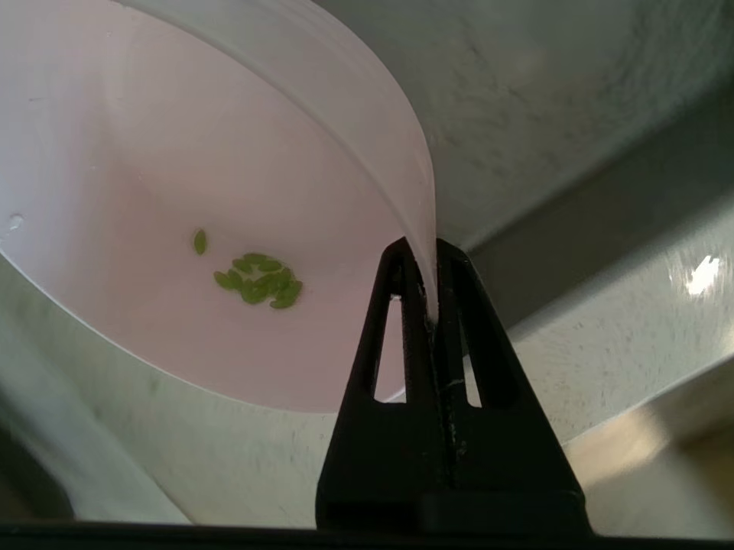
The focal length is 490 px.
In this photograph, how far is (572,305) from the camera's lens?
1.160 ft

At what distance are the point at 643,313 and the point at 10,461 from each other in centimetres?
52.2

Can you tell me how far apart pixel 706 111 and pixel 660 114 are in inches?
1.14

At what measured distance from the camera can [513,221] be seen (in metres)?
0.357

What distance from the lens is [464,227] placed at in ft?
1.185

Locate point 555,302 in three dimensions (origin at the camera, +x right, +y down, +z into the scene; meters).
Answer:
(0.138, 0.020, 0.357)

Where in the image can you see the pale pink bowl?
(139,198)

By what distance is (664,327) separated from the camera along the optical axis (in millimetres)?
348

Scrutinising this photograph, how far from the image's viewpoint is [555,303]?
0.357 m

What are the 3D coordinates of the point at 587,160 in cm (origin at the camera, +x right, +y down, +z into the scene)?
(15.4, -8.1, 34.1)

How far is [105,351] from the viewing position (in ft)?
1.308

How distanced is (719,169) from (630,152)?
5.9cm

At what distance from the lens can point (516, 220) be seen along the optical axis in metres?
0.356

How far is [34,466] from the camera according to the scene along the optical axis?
1.396 ft

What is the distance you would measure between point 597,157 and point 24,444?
509 millimetres
